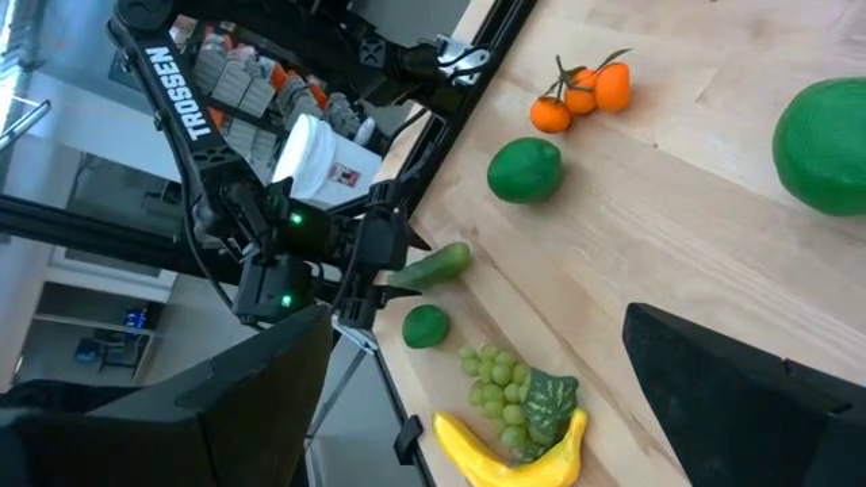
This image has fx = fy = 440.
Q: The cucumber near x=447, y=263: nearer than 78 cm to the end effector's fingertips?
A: Yes
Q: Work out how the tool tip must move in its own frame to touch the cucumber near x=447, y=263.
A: Right by 0.4 cm, then down by 15.2 cm, then forward by 40.0 cm
